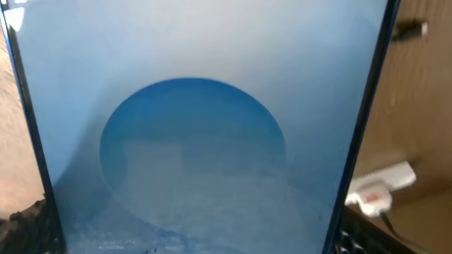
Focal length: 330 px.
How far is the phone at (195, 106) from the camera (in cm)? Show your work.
Real size ≈ 7.8 cm
Edge pixels: (23, 105), (368, 108)
Apparent size = √((368 − 23)² + (108 − 105)²) = 345 px
Depth = focal length × real size / apparent size = 330 × 7.8 / 345 = 7.5 cm
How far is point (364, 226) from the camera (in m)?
0.08
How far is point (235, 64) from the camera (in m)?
0.07
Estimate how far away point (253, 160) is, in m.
0.08
